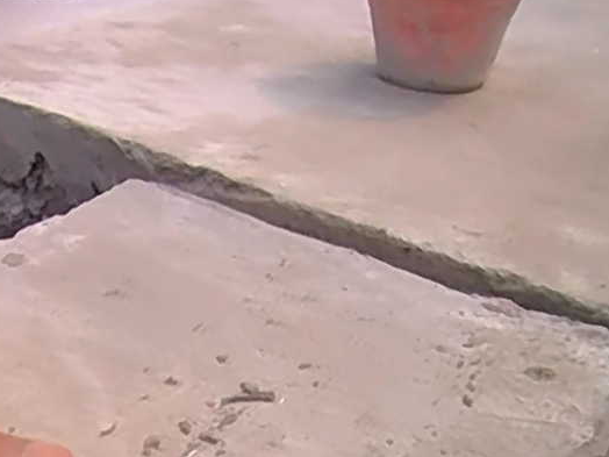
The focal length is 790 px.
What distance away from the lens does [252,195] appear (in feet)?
2.582

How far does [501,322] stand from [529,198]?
0.237 m

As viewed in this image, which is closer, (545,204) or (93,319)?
(93,319)

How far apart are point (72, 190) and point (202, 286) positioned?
0.421m

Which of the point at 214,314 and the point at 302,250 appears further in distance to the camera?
the point at 302,250

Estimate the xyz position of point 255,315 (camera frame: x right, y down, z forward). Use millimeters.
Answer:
(-38, 66, 596)

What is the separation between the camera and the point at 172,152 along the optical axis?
85.5 centimetres

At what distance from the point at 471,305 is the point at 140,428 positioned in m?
0.283

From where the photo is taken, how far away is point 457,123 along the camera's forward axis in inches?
39.08

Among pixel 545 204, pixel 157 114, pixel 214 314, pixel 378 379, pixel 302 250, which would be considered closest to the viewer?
pixel 378 379

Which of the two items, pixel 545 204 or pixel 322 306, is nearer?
pixel 322 306

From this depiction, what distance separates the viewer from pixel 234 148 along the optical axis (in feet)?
2.836

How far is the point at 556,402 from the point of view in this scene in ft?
1.713

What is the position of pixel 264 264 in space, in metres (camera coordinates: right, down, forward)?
(-0.034, 0.030, 0.666)

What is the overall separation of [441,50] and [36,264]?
1.956 ft

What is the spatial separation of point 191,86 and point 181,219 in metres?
0.362

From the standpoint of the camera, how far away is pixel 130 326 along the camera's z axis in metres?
0.579

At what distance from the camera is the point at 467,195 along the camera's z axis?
2.633 ft

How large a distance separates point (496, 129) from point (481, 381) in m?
0.493

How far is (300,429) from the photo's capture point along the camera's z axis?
489 mm

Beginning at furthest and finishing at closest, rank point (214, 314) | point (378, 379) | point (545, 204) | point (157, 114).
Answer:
point (157, 114) > point (545, 204) > point (214, 314) > point (378, 379)

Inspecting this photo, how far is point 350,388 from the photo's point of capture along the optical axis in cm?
52.6

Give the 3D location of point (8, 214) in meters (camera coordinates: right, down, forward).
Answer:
(-0.410, -0.019, 1.076)
